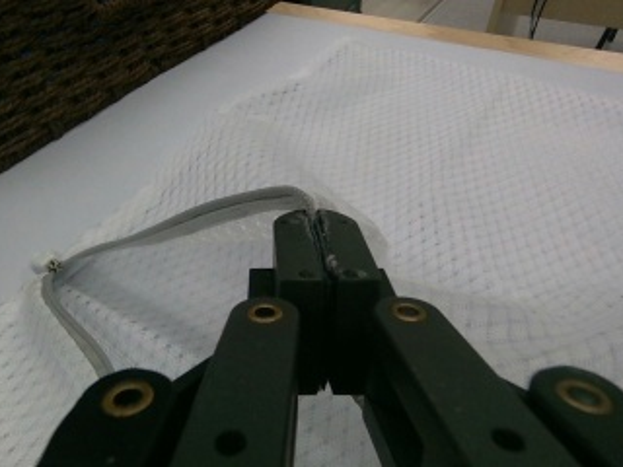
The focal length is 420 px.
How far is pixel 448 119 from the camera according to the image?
0.889 ft

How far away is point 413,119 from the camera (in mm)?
272

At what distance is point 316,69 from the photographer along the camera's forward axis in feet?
1.04

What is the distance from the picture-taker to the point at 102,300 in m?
0.18

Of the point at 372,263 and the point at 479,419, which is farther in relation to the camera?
the point at 372,263

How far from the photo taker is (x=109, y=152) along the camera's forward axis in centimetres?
25.8

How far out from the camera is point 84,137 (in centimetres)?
27.0

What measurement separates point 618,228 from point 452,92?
0.14 meters

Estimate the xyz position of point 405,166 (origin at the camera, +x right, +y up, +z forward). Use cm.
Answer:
(5.3, 3.8, 24.1)

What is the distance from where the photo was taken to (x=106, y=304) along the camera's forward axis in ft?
0.57

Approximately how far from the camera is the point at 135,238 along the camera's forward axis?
19.4cm

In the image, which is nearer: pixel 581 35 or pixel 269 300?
pixel 269 300

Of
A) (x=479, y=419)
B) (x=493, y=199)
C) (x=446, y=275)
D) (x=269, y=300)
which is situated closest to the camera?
(x=479, y=419)

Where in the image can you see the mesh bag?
(509, 166)

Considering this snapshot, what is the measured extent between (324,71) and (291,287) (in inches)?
10.60

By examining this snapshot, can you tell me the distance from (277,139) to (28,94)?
0.15m

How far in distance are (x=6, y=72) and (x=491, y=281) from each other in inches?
10.84

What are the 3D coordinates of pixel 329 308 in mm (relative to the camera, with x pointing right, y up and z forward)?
(4, -15, 84)
